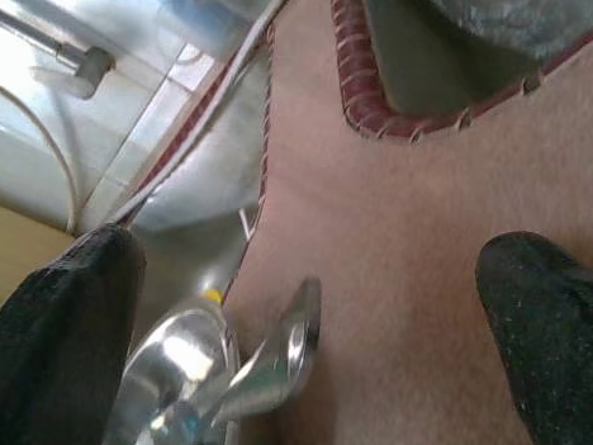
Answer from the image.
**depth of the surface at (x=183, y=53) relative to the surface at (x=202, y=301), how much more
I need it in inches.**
15.0

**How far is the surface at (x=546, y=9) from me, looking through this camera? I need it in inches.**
13.2

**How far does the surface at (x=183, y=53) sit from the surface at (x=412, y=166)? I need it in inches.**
18.8

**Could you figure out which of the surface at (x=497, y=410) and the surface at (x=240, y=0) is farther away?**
surface at (x=240, y=0)

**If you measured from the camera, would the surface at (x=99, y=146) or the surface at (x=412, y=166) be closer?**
surface at (x=412, y=166)

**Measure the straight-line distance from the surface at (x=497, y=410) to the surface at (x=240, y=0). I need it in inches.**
15.6

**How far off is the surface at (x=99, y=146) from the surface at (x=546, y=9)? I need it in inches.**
21.2

